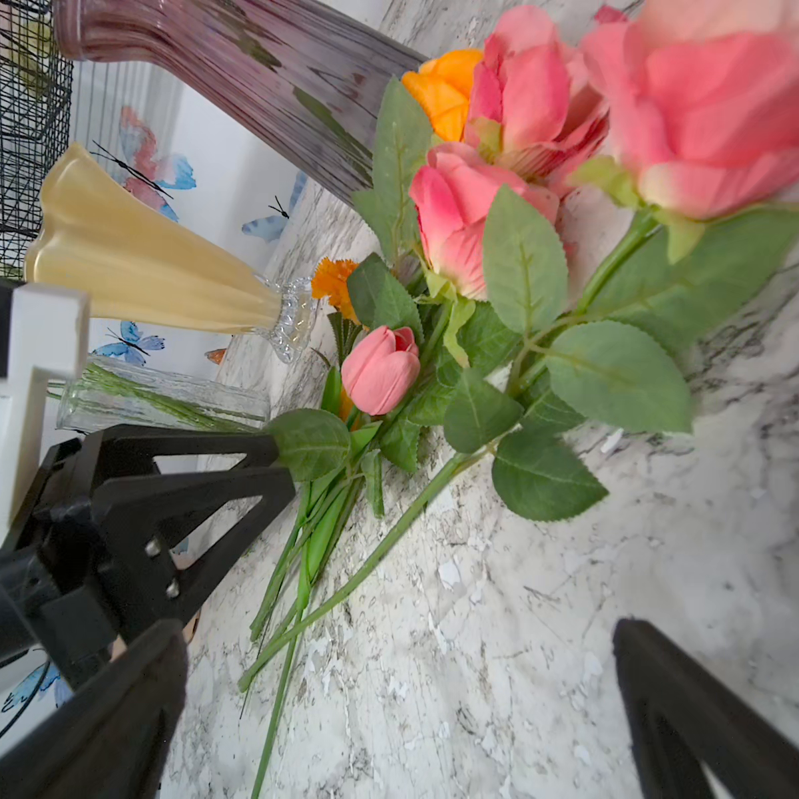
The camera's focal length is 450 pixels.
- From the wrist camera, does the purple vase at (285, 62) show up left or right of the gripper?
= left
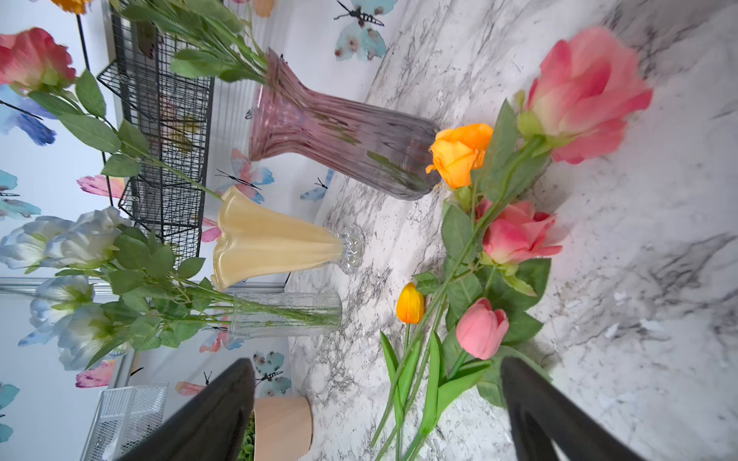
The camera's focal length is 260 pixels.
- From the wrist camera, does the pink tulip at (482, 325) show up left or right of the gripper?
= right
